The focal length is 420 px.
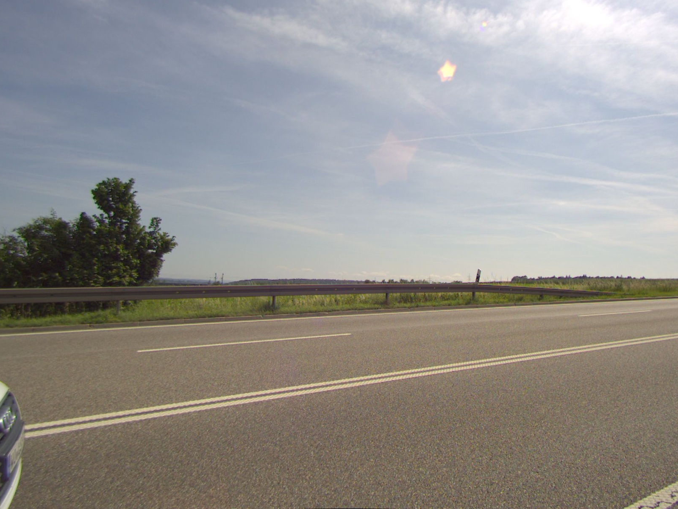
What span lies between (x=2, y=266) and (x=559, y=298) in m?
19.3

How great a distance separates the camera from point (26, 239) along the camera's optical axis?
11.9 meters

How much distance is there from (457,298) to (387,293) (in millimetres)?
2869

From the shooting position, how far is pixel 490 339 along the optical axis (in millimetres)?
7929

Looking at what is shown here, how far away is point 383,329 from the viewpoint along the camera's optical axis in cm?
908

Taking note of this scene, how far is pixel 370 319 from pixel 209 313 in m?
4.22

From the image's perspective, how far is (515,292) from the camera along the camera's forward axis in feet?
56.2

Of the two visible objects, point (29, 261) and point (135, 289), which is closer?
point (135, 289)

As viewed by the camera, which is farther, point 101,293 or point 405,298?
point 405,298

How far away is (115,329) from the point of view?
29.6ft

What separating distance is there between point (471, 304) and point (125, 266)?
37.6ft

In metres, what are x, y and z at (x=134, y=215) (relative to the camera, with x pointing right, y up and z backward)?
(-6.22, 1.15, -12.94)

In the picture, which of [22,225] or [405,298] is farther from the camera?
[405,298]

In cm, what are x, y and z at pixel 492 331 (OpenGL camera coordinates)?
(330, -160, -882)

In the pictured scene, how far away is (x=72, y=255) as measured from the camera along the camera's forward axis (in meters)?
11.8

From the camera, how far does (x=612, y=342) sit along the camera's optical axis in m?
7.68

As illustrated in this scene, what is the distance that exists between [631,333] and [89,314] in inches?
479

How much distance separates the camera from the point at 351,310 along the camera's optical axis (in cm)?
1275

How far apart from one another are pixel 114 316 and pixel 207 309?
2144 millimetres

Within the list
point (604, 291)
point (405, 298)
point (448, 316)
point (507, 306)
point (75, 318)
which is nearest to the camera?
point (75, 318)

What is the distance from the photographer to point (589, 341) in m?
7.77

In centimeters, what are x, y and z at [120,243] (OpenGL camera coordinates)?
(-651, 32, -1264)

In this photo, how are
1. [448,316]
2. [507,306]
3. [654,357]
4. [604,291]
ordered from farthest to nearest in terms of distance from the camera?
[604,291] > [507,306] > [448,316] > [654,357]
